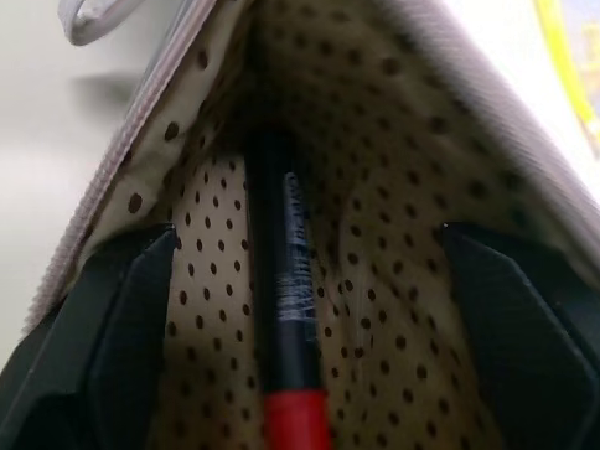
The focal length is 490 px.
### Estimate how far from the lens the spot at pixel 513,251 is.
8.3 cm

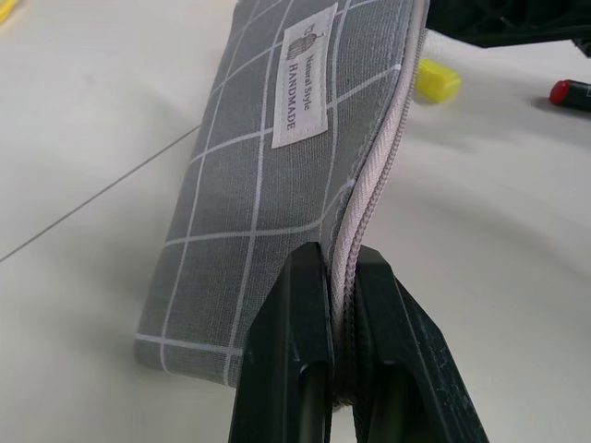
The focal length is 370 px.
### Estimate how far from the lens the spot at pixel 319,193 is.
11.3 cm

